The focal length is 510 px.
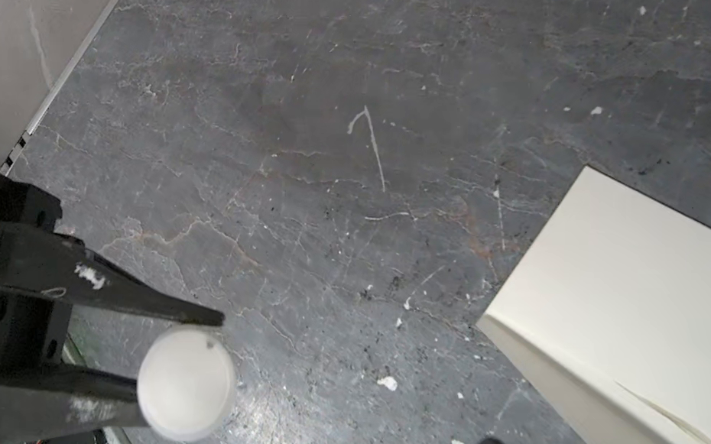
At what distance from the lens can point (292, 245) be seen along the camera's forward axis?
1.373 ft

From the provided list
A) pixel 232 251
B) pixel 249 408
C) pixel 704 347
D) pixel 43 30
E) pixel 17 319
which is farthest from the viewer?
pixel 43 30

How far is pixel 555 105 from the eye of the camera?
0.381m

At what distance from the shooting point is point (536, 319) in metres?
0.358

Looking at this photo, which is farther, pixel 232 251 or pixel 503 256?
pixel 232 251

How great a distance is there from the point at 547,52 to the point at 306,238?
214mm

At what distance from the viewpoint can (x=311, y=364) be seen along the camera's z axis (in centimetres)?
39.5

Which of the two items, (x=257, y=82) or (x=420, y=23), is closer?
(x=420, y=23)

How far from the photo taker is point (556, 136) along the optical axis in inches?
14.83

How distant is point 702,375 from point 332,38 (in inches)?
12.65

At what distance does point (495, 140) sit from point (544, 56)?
0.212 feet

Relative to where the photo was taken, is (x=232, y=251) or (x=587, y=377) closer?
(x=587, y=377)

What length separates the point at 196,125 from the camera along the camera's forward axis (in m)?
0.474

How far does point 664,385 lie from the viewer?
0.336m

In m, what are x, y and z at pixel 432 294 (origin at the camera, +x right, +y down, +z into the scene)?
(0.047, 0.045, 0.380)

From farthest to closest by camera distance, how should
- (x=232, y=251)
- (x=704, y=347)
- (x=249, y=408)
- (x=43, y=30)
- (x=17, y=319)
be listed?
(x=43, y=30), (x=232, y=251), (x=249, y=408), (x=704, y=347), (x=17, y=319)

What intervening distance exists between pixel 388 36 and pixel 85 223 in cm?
34.7

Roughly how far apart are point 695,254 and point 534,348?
99mm

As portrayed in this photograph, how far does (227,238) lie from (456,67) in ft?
0.740

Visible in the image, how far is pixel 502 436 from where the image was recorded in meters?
0.353

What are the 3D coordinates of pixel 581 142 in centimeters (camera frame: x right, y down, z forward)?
(14.0, -5.1, 37.2)

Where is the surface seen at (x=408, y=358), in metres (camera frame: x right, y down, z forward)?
(0.030, 0.085, 0.377)

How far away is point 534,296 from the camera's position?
0.361 metres
